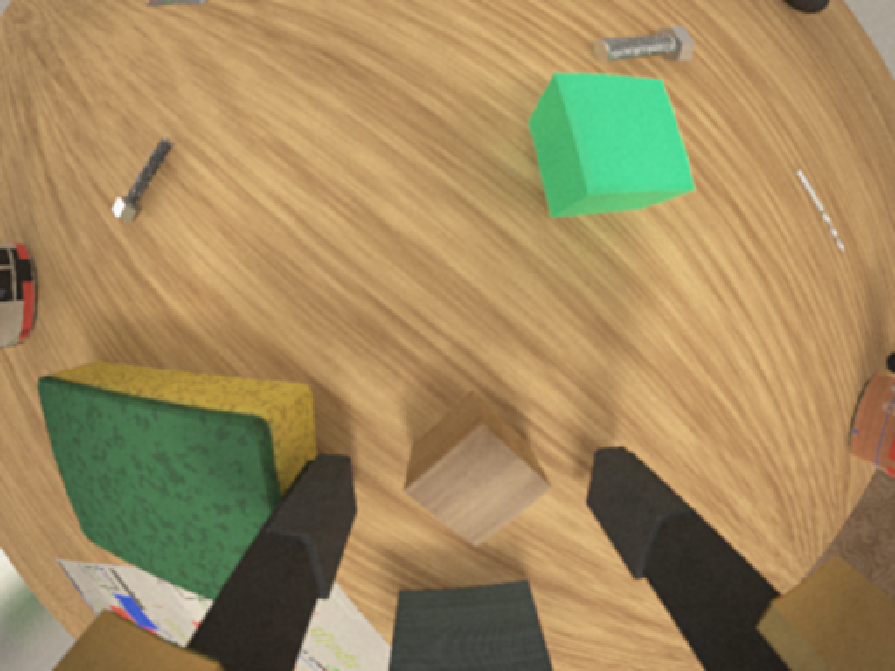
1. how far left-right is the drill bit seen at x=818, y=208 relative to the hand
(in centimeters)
Something like 15.5 centimeters to the right.
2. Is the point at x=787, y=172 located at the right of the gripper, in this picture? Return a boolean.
true
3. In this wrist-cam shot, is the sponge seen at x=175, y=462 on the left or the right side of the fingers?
Left!
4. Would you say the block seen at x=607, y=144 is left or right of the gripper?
Right for the block seen at x=607, y=144.
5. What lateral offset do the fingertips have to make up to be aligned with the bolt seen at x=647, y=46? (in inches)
2.2 inches to the right.
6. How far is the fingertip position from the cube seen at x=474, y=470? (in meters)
0.020 meters, roughly.
